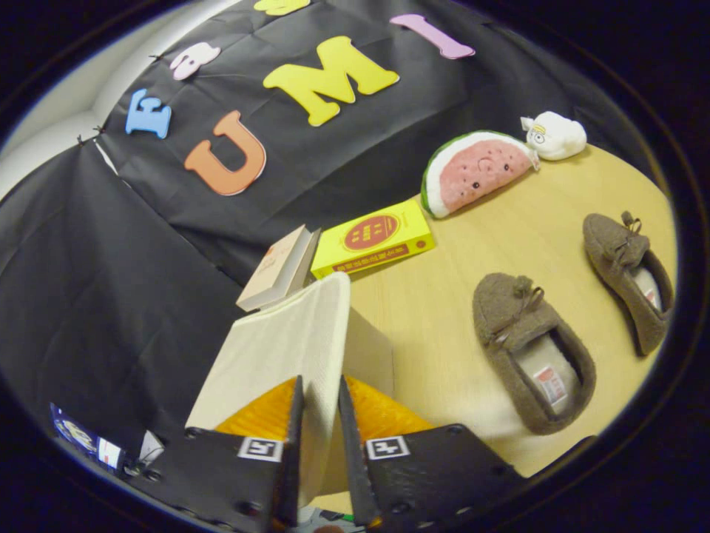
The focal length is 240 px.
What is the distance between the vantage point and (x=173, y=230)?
820 millimetres

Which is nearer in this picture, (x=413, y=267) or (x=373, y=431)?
(x=373, y=431)

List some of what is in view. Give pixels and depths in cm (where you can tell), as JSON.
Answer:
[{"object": "wooden table", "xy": [438, 318], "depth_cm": 32.1}, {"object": "watermelon-slice plush", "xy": [476, 172], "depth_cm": 41.1}, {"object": "yellow book", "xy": [373, 238], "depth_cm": 51.0}, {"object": "small white plush", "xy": [555, 136]}, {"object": "tan book", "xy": [279, 269], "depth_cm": 54.4}]

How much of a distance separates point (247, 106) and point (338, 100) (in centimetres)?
31.5

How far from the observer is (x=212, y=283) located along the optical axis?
2.988 feet

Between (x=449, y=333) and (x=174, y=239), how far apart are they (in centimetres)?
107.9

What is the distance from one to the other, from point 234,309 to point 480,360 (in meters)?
1.000

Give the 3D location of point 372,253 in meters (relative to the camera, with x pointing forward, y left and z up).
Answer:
(0.480, -0.035, 0.030)

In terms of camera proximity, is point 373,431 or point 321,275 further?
point 321,275

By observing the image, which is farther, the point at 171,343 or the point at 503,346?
the point at 171,343

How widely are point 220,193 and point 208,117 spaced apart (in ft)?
1.225

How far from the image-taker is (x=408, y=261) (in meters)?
0.477

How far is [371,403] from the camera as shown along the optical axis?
0.102 metres

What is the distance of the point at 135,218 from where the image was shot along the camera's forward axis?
674 millimetres

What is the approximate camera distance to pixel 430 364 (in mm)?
267

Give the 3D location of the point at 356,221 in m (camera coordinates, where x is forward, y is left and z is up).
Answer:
(0.599, -0.006, 0.130)

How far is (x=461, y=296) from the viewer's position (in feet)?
1.074

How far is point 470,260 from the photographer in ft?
1.216
